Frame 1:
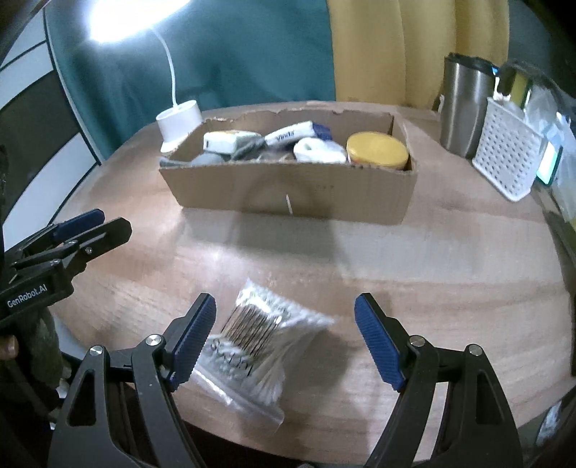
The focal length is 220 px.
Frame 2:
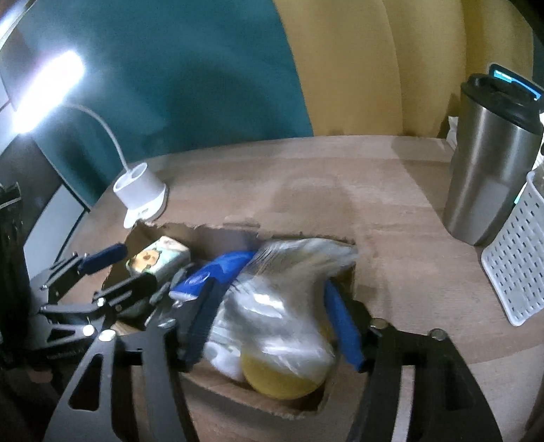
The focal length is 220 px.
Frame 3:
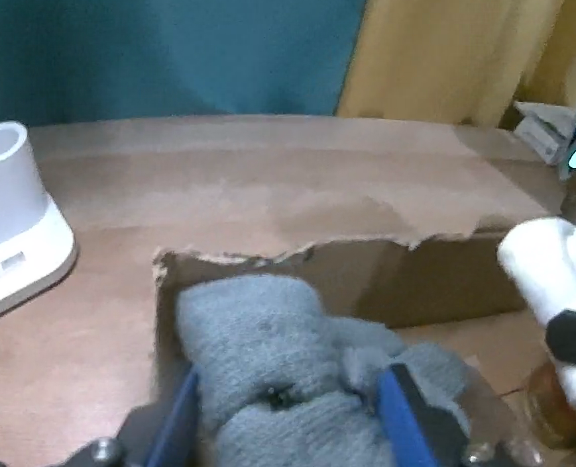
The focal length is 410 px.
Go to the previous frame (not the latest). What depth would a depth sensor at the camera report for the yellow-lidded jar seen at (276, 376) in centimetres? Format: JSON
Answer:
{"answer_cm": 10.2}
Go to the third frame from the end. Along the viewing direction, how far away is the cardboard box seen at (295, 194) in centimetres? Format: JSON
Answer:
{"answer_cm": 19.6}
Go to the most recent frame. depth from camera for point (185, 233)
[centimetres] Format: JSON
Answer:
{"answer_cm": 26.4}
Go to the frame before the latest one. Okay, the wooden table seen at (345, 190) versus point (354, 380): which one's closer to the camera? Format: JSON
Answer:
{"answer": "point (354, 380)"}
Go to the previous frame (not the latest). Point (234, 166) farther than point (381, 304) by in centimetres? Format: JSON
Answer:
{"answer_cm": 21.3}
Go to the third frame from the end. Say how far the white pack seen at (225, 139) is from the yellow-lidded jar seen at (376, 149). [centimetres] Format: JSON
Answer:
{"answer_cm": 16.1}
